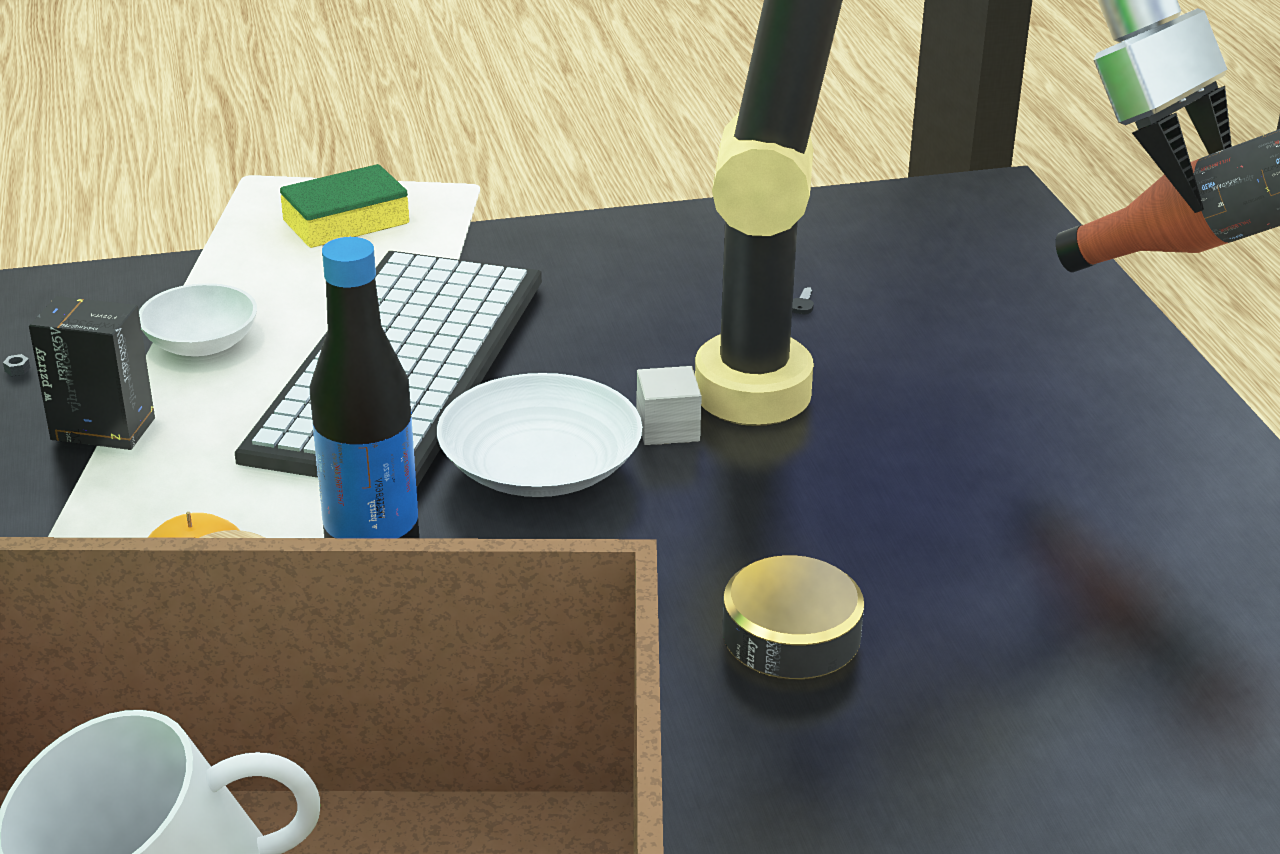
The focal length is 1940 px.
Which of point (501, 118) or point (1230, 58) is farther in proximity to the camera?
point (1230, 58)

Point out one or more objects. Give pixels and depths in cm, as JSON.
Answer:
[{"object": "nut", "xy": [16, 365], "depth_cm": 143.8}, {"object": "bowl", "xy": [198, 318], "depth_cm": 149.8}]

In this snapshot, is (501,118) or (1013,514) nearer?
(1013,514)

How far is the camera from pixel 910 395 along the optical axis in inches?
56.30

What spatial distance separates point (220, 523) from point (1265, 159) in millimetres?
700

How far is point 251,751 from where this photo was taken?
1.06 meters

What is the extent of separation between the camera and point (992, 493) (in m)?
1.33

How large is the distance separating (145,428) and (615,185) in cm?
205.5

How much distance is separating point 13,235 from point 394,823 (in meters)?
2.37

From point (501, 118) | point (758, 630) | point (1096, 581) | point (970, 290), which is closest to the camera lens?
point (758, 630)

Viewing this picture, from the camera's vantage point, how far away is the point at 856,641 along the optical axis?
3.842ft

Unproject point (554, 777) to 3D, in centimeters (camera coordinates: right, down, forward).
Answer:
(-4.7, 19.4, 107.3)

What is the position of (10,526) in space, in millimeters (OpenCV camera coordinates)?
(-417, 66, 1285)

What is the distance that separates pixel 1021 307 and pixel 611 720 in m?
0.64

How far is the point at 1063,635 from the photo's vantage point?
1201 mm

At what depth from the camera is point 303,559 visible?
3.244ft

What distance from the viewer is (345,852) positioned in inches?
40.92

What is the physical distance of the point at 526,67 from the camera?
3.79 meters
